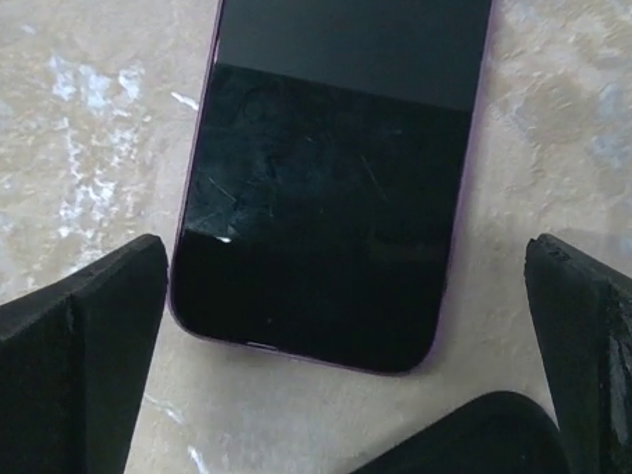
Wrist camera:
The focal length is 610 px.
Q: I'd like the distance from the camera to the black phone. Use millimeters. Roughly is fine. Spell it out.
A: one hundred fifty-nine millimetres
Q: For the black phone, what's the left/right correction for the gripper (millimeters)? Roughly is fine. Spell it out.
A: left: two millimetres
